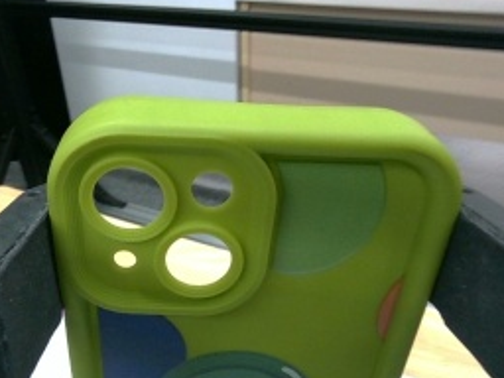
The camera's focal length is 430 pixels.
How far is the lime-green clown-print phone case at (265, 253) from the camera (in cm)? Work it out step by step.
Physical size ≈ 7.4 cm
Edges: (56, 253), (441, 253)
Size in pixels = 441 − 56 = 385 px
Depth = focal length × physical size ÷ size in pixels = 430 × 7.4 ÷ 385 = 8.3 cm
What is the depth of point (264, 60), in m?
1.382
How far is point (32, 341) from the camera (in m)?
0.075
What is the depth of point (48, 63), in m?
1.437
